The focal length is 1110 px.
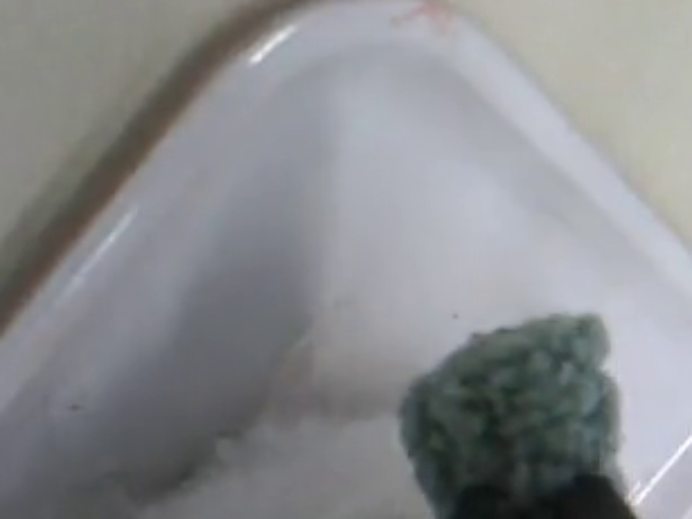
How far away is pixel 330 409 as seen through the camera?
0.205 meters

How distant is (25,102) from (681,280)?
0.147 m

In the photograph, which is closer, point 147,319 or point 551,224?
point 147,319

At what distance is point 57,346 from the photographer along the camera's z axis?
6.59 inches

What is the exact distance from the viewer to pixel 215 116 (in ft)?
0.524

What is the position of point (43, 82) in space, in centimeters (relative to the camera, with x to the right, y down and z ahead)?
(-3.8, -2.2, 15.0)

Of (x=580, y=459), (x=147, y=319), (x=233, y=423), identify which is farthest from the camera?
(x=233, y=423)

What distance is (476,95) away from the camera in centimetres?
18.5

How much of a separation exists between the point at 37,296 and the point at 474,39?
7.6 centimetres

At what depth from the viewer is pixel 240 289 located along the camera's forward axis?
7.10 inches

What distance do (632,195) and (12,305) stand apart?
11.7 cm

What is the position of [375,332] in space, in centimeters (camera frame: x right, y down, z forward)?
(0.5, 1.3, 20.1)

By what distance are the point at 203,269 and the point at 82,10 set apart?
0.143 feet

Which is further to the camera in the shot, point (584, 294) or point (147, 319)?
point (584, 294)

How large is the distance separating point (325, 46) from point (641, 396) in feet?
0.450

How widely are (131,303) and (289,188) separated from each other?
0.029 metres

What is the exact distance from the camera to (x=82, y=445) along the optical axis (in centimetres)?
18.1

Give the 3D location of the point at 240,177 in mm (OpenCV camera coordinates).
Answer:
(-15, -12, 169)

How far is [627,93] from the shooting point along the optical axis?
8.16 inches

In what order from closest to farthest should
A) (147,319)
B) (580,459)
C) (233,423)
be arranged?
1. (580,459)
2. (147,319)
3. (233,423)

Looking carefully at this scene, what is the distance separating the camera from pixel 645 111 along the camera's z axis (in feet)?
0.697

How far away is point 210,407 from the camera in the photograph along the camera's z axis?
7.47 inches

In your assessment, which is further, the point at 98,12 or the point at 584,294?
the point at 584,294
